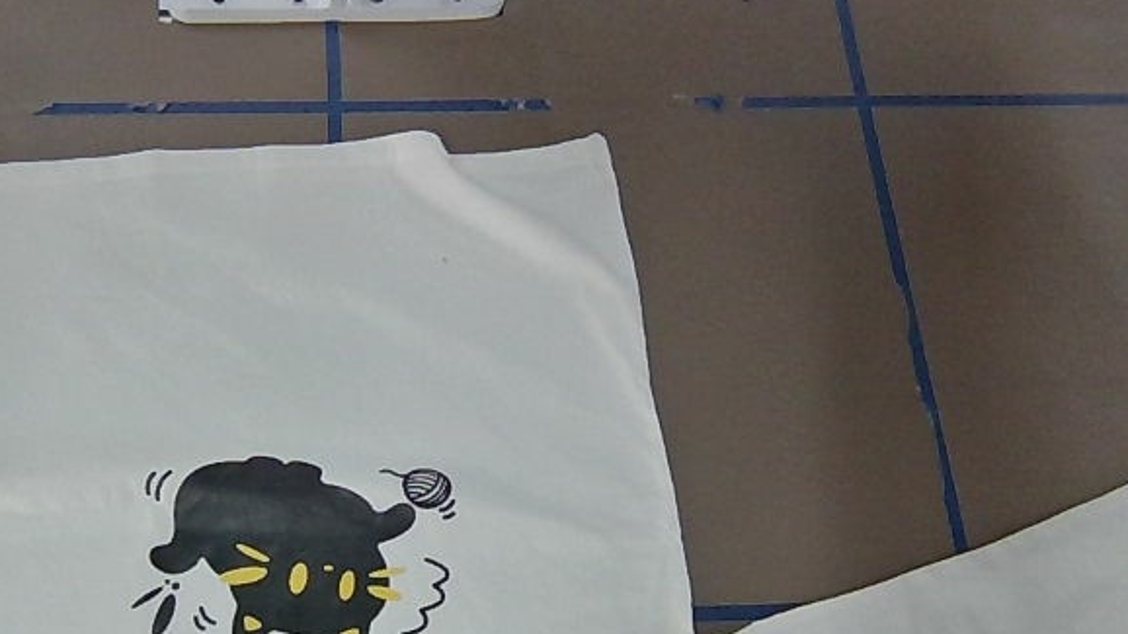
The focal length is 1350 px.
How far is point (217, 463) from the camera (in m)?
0.857
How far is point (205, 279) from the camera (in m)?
0.927
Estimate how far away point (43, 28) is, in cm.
101.7
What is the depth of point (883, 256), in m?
0.966
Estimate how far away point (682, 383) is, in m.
0.918
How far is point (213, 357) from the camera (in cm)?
90.2
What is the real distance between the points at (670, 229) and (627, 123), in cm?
9.9
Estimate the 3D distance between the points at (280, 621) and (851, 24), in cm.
65.3
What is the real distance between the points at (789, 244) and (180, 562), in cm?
48.4
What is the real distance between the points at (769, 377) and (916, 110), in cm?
26.8
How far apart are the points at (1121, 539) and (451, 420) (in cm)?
44.3
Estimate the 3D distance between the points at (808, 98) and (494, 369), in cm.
34.2
